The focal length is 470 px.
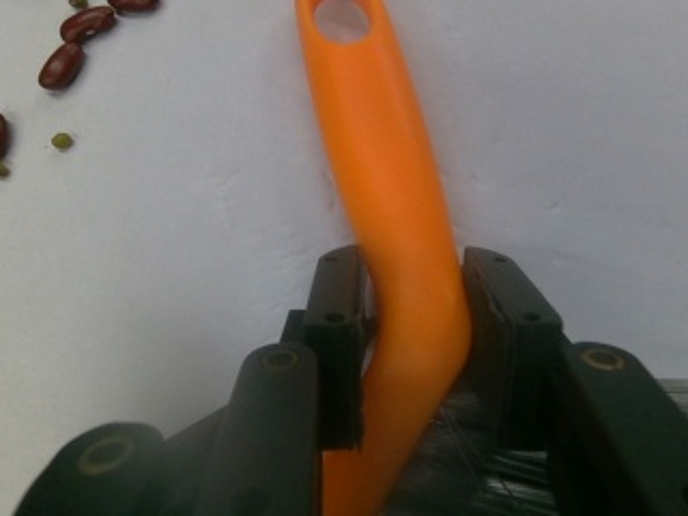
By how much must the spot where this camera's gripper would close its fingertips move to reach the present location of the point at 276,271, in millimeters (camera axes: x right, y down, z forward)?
(-31, -3, 5)

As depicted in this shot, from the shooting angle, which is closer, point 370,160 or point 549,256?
point 370,160

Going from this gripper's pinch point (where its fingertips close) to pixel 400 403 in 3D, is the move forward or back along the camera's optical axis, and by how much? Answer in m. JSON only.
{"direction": "back", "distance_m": 0.031}

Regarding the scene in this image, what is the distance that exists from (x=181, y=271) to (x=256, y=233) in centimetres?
2.1

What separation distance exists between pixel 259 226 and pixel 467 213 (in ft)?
0.173

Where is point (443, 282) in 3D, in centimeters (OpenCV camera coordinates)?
(1.8, 0.5, 8.5)

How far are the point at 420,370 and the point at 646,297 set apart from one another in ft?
0.207

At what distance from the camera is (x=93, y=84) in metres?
0.136

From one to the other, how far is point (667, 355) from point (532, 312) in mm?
55

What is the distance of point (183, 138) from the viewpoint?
129mm

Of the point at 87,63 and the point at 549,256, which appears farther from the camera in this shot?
the point at 87,63

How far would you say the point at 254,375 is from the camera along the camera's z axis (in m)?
0.066

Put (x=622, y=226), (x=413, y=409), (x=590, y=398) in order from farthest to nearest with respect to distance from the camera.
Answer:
(x=622, y=226), (x=413, y=409), (x=590, y=398)

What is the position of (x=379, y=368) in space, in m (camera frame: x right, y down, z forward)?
(0.006, 0.020, 0.082)

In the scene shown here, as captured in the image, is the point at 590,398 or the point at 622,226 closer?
the point at 590,398

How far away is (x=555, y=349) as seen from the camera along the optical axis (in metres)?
0.070

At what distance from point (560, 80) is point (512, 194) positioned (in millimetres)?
36

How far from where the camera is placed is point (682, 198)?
11.0cm

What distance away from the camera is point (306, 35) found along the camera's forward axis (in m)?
0.111

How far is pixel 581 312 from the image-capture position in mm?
106

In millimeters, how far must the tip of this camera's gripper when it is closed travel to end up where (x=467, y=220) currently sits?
22

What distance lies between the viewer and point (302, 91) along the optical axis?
0.422ft

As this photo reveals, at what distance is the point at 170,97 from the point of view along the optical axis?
132 mm

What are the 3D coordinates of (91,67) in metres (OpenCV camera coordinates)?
(-0.073, -0.055, 0.138)

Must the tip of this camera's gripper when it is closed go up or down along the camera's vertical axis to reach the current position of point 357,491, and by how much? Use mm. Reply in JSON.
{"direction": "down", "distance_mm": 34}

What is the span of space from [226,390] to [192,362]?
0.011 m

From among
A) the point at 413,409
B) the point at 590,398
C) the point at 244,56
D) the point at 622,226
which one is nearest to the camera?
the point at 590,398
